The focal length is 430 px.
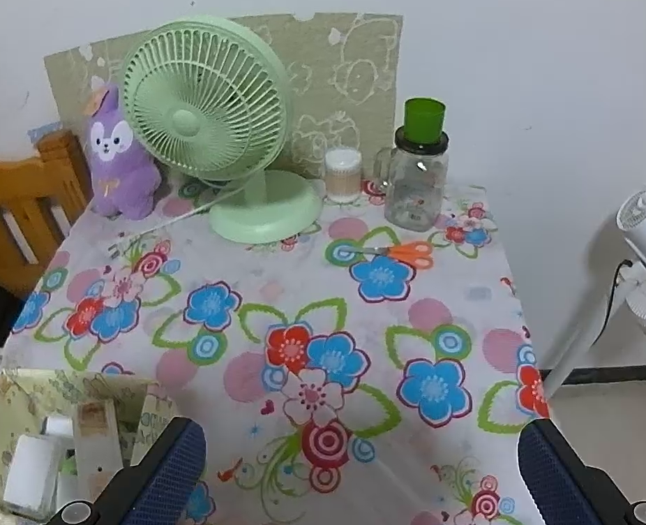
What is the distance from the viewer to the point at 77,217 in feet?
2.492

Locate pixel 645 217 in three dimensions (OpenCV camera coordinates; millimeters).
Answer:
(507, -86, 541)

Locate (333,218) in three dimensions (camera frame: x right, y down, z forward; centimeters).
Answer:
(1.5, -6.7, 65.0)

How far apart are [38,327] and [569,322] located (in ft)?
3.689

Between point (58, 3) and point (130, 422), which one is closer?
point (130, 422)

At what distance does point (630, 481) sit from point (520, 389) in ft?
3.300

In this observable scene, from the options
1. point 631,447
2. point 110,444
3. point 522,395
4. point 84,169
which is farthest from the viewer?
point 631,447

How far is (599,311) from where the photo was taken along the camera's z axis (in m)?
0.711

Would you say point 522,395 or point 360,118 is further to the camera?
point 360,118

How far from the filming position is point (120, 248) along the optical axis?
627 millimetres

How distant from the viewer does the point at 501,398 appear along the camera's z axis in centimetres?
41.5

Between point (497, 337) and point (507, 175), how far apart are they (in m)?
0.358

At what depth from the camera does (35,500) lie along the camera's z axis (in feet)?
0.965

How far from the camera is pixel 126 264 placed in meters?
0.600

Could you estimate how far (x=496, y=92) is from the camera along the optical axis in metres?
0.606

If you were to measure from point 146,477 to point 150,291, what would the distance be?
51.0cm

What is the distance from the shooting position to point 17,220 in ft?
2.556

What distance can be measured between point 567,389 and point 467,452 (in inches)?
41.89

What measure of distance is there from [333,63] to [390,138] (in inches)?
6.21

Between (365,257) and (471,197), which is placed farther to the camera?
(471,197)

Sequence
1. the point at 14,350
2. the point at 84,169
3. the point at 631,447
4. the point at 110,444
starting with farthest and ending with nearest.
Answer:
1. the point at 631,447
2. the point at 84,169
3. the point at 14,350
4. the point at 110,444

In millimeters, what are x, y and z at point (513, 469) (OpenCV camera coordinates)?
(185, 201, 355)

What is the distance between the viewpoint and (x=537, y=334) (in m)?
0.992
